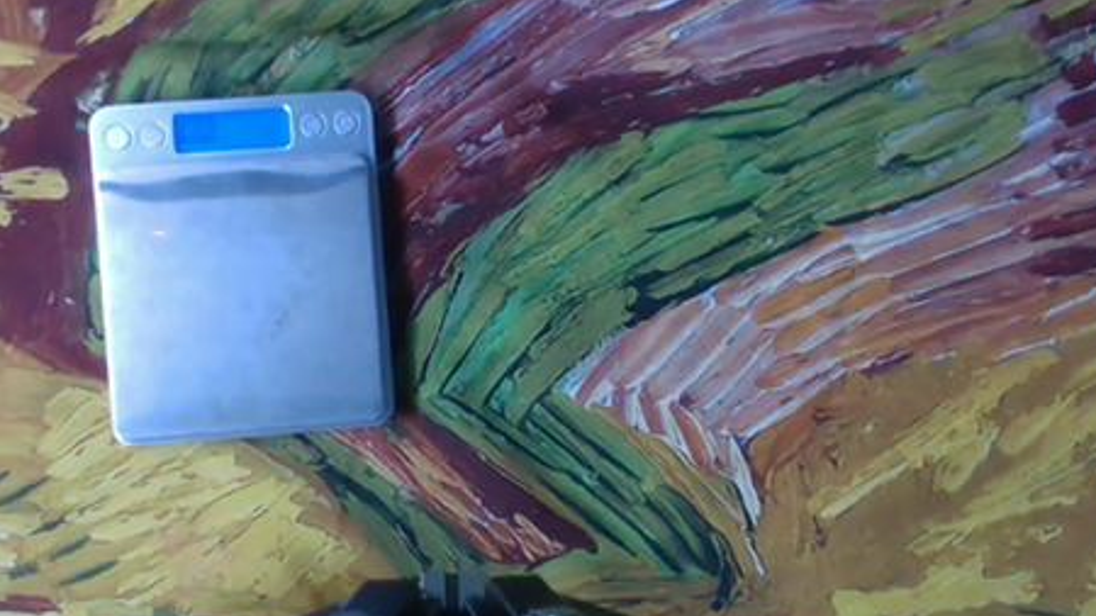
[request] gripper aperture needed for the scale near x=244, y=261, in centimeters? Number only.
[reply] 10.1
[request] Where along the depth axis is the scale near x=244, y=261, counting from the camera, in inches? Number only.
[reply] 15.5
